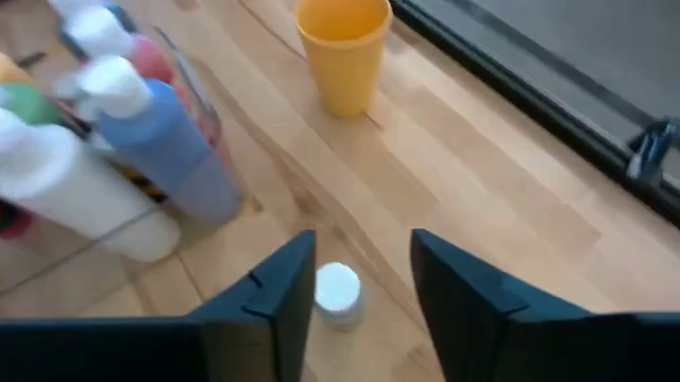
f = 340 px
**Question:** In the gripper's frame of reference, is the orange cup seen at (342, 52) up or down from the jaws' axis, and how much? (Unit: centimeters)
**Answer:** In the gripper's own frame, the vertical correction needed to align with the orange cup seen at (342, 52) is 6.2 centimeters up.

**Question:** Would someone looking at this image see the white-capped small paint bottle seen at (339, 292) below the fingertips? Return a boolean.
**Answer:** True.

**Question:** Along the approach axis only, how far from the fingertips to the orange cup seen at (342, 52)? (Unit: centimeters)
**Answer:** 19.9 centimeters or so.

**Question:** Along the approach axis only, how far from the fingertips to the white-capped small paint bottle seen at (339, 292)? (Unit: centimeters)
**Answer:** 6.1 centimeters or so.

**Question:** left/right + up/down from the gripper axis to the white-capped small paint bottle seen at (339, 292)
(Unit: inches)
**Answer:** To line the gripper up with the white-capped small paint bottle seen at (339, 292) in its own frame, it should move 0.4 inches left and 2.5 inches down.

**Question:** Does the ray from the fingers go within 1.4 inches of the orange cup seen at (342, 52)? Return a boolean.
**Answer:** false

